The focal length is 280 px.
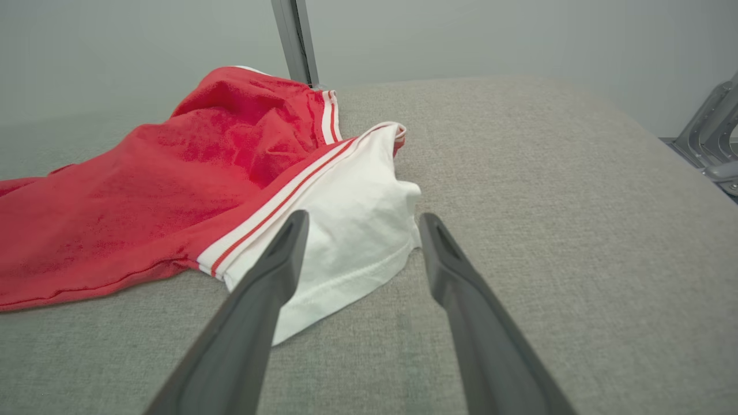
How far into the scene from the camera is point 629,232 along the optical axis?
0.610ft

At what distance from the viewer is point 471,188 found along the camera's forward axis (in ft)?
0.713

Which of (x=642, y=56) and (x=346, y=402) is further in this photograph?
(x=642, y=56)

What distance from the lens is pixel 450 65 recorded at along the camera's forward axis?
62.7 centimetres

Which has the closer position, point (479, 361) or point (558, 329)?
point (479, 361)

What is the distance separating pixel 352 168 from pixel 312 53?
21.77 inches

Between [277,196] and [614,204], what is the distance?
24.1cm

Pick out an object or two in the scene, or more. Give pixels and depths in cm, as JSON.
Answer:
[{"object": "white sleeve", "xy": [351, 225], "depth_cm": 15.0}]

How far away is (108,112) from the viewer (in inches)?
14.62

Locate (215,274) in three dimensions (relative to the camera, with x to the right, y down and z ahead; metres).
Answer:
(-0.089, 0.041, 0.164)

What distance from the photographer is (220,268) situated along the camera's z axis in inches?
6.27

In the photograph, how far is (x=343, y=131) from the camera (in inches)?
11.02

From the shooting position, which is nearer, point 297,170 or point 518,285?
point 518,285

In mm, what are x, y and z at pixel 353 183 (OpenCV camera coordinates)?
(-8, -12, 156)

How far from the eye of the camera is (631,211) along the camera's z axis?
0.198 metres

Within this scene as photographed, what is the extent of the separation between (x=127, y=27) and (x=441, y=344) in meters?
0.808

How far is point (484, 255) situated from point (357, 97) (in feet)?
0.814

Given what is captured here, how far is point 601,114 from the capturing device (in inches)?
11.62
